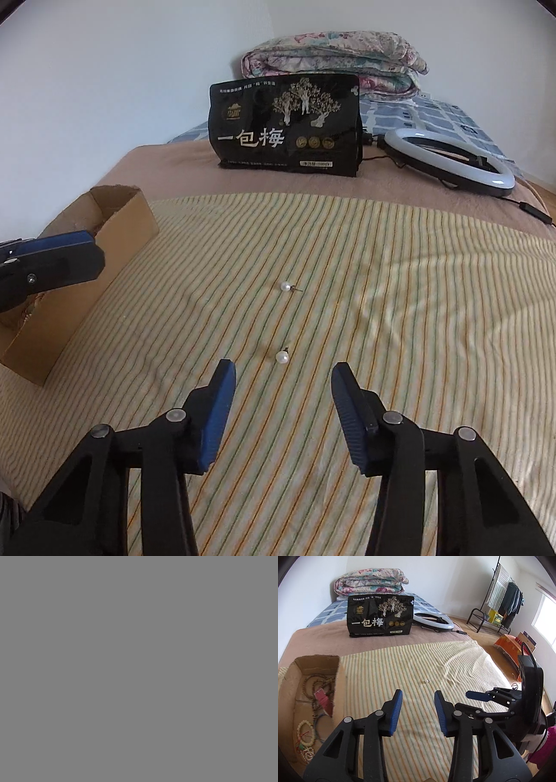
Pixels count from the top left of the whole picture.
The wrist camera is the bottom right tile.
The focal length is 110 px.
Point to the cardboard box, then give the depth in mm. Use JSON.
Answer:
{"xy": [338, 677], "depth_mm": 151}

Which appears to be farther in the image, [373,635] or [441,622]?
[441,622]

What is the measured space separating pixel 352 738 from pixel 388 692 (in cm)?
17.1

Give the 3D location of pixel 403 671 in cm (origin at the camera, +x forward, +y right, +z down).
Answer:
(27.0, -3.5, 1.6)

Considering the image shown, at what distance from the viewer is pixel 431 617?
0.630 m

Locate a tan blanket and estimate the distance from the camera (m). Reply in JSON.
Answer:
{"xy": [330, 637], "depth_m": 0.299}

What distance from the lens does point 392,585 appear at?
810 millimetres

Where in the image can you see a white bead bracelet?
[306,731]

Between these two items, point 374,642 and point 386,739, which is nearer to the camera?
point 386,739

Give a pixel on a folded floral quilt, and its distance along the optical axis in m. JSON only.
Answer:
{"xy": [372, 582], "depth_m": 0.713}

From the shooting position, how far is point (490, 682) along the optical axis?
314 mm

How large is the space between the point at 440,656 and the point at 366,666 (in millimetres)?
226

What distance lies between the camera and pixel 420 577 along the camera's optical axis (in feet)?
3.842

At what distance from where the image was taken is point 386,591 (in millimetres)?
838

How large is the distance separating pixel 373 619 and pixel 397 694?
307 mm

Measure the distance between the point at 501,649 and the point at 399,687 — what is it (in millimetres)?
1760

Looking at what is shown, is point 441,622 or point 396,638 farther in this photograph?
point 441,622

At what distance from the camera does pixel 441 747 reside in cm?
15.7

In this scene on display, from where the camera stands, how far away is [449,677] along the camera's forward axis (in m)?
0.288

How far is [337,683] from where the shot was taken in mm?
146

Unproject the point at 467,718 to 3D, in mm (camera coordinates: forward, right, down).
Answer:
(68, 38, 41)
